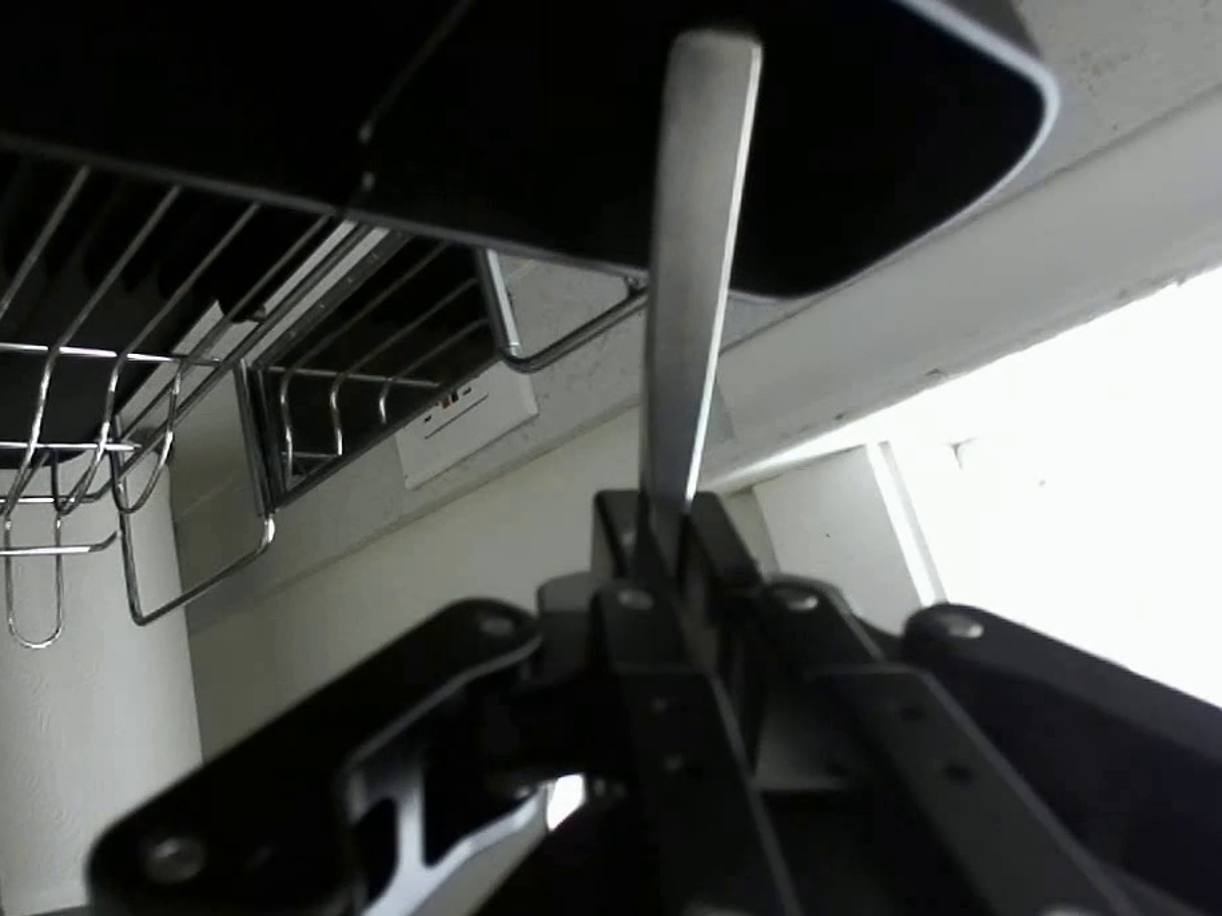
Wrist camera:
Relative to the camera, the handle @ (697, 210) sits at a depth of 13.2 cm.
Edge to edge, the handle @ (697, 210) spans 1.1 cm.
